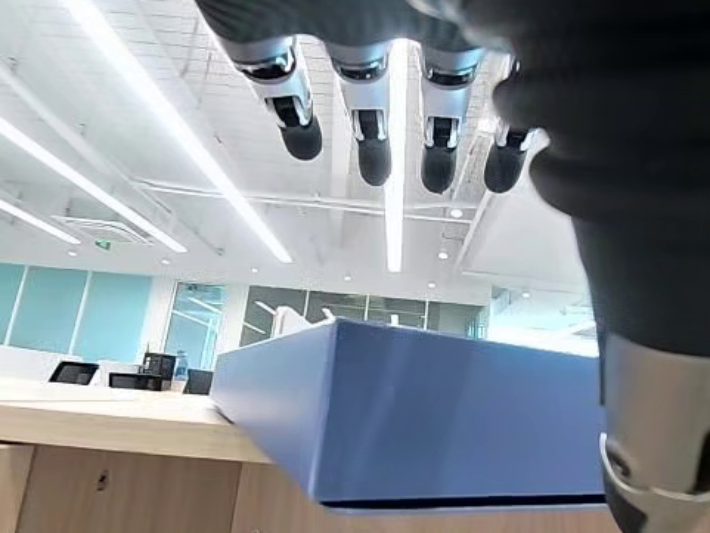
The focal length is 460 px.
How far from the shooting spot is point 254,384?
0.572ft

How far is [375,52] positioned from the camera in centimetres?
12.9

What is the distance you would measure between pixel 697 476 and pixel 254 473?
52.1cm

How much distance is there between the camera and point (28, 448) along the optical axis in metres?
0.23

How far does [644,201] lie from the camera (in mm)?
55

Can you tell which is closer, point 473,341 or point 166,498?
point 473,341

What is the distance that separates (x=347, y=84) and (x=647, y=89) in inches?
4.79

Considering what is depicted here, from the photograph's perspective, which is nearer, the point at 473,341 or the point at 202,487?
the point at 473,341

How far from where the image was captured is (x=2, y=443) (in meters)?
0.23

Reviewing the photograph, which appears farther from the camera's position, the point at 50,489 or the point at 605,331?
the point at 50,489

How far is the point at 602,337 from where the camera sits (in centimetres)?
7.3

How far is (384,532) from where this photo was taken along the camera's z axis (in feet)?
1.66

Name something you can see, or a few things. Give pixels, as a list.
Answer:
- folder [511, 417]

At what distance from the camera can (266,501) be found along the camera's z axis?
516 millimetres

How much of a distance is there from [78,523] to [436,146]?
27.5cm

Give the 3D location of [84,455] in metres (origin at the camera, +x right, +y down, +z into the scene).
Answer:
(-0.147, 0.105, 0.268)

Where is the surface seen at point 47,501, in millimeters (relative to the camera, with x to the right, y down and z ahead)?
(-152, 118, 243)

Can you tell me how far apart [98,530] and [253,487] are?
258mm
